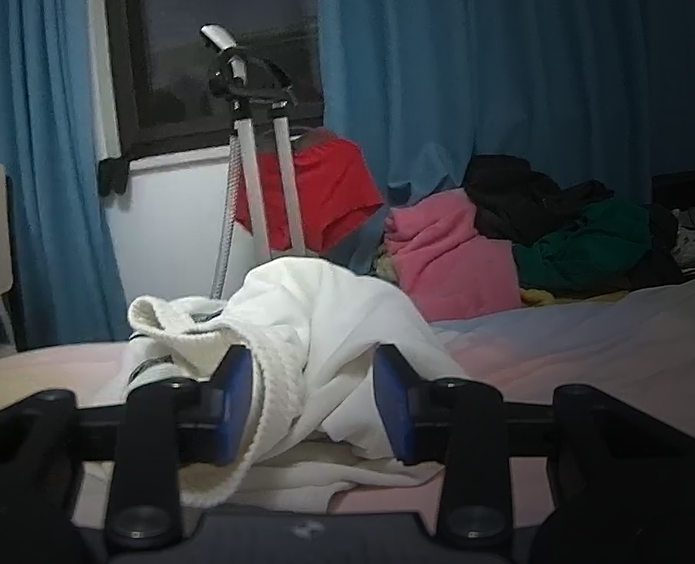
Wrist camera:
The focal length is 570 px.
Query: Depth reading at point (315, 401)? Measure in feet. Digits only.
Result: 1.4
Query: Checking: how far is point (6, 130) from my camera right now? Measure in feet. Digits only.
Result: 6.4
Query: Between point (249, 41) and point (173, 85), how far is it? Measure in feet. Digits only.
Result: 1.1
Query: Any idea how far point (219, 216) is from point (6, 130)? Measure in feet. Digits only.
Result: 3.2
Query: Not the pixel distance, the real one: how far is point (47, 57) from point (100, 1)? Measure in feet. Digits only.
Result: 1.1
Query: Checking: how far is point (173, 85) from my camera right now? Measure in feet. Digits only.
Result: 6.7
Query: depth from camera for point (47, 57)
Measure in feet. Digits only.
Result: 6.0
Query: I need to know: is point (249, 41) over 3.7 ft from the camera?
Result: Yes
